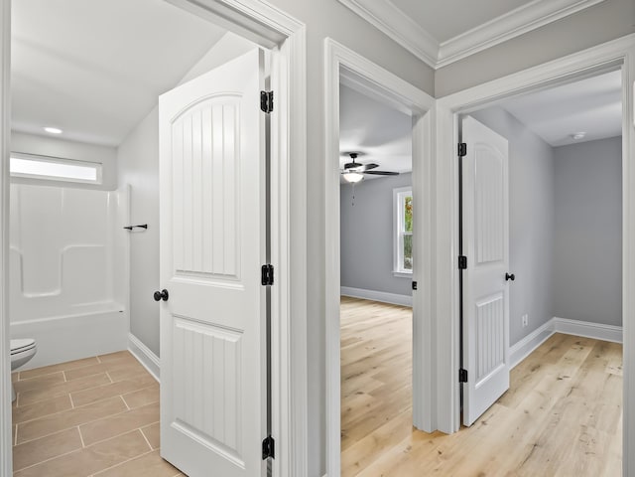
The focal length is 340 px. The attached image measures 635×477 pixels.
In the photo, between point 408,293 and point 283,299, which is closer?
point 283,299

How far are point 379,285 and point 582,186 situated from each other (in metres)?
3.62

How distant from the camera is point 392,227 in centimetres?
660

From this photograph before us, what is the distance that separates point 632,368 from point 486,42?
6.07 ft

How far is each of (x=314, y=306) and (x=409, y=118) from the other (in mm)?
2753

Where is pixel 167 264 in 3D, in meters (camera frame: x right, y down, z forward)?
(-0.83, 0.15, 1.90)

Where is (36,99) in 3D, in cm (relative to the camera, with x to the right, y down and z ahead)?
(-257, -126, 314)

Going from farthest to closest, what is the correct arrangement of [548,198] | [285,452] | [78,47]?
[548,198]
[78,47]
[285,452]

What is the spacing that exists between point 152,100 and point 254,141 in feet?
7.39

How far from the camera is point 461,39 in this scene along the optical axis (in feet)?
6.97

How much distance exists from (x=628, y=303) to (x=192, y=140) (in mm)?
2170

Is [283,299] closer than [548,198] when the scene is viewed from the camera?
Yes

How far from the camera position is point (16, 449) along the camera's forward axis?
2.06 m

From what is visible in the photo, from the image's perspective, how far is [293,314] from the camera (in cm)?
147

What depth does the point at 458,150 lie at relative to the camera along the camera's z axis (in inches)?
89.4

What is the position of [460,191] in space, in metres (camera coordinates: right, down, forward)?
(0.96, -0.31, 2.29)

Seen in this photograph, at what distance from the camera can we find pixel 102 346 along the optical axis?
150 inches

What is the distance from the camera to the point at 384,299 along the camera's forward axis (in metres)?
6.71

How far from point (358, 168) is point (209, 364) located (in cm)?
399

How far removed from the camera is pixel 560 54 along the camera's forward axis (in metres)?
1.79

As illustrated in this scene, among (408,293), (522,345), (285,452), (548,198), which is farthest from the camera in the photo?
(408,293)

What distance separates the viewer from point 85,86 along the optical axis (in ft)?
9.58

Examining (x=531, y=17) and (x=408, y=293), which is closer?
(x=531, y=17)
